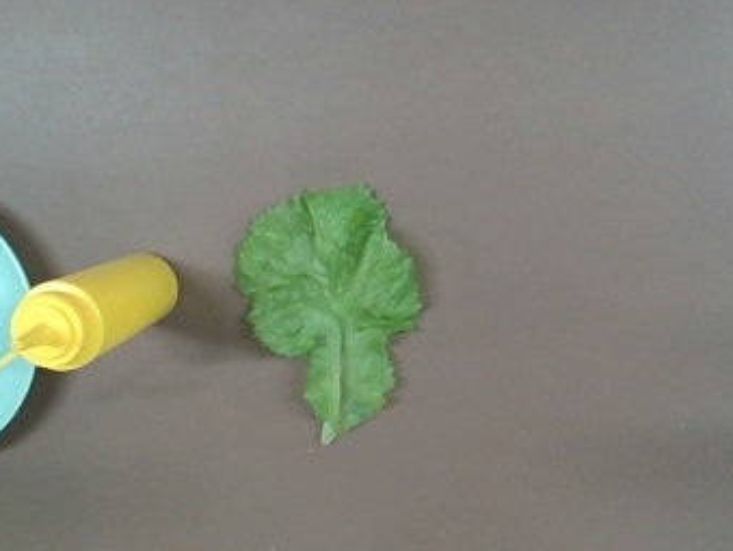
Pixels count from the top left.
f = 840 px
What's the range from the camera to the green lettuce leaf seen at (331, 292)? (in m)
0.546 m.
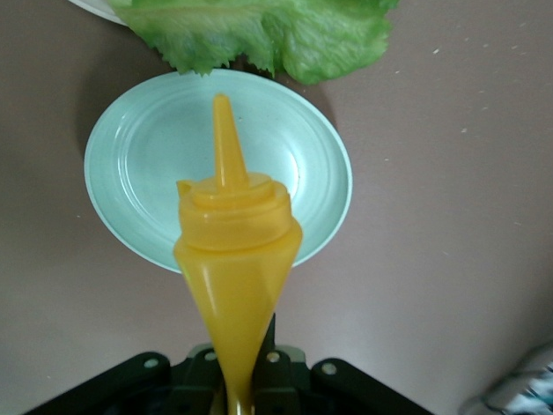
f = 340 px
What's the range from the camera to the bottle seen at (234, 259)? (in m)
0.114 m.
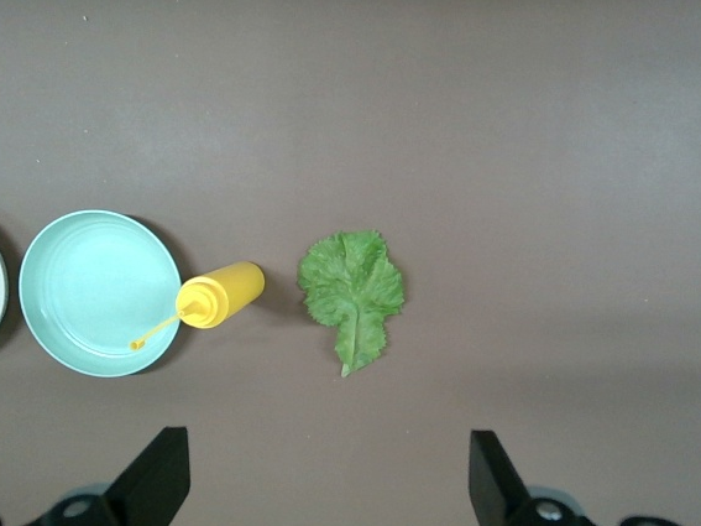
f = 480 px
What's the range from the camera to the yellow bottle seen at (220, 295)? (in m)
0.432 m.
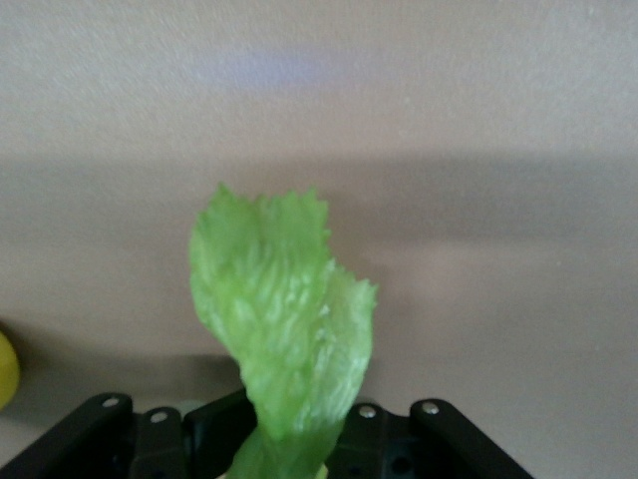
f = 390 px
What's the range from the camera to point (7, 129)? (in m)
0.128 m.
